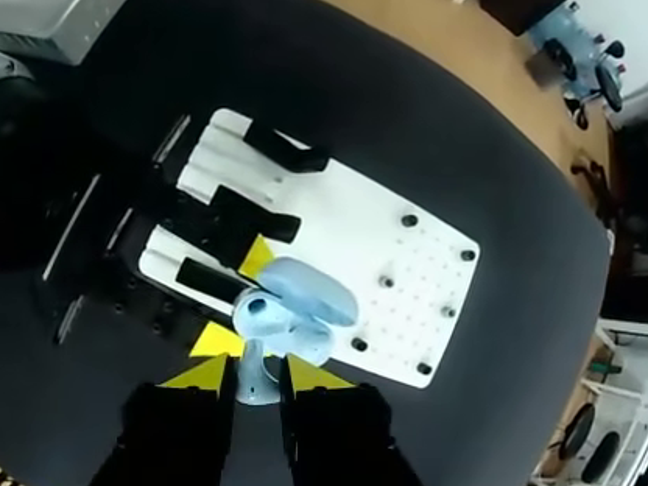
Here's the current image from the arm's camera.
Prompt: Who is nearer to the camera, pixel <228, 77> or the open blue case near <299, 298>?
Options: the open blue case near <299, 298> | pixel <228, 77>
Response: the open blue case near <299, 298>

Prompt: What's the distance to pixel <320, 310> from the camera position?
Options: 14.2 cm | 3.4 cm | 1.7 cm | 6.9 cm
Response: 14.2 cm

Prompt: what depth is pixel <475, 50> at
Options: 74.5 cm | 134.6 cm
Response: 134.6 cm

